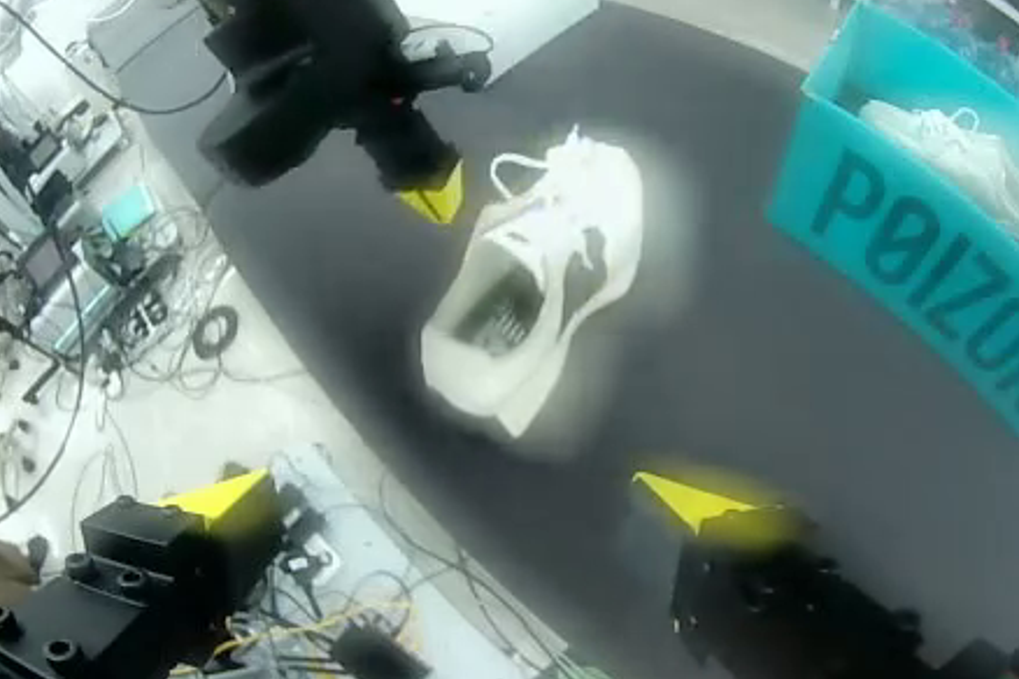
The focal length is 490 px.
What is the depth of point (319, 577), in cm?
92.9
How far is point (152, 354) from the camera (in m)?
1.564
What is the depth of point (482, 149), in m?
0.544
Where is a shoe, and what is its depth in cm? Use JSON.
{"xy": [554, 249], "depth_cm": 33.2}
